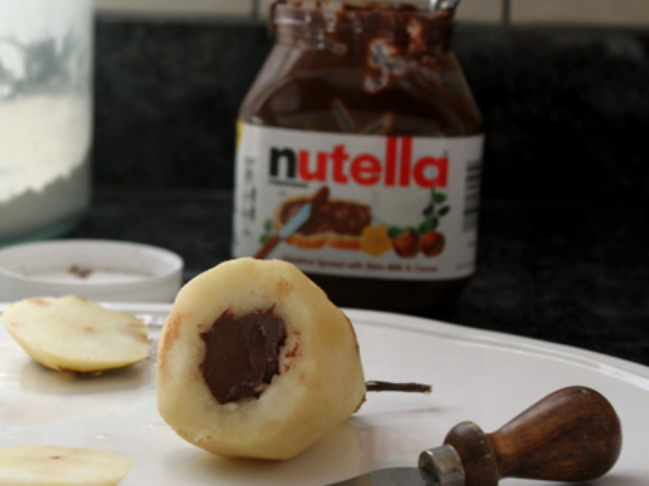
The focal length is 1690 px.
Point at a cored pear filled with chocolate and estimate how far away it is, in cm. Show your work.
Location: (257, 361)
Edge pixels: (161, 337), (364, 389)
Apparent size = √((364 - 161)² + (389 - 337)²) = 210 px
Real size ≈ 6.9 cm
Distance from the camera = focal length · real size / apparent size = 1690 · 6.9 / 210 = 55.5 cm
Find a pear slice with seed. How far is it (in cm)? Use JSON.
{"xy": [49, 473], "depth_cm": 51.4}
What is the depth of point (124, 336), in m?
0.658
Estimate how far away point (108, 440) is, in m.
0.573
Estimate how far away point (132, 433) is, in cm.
58.0
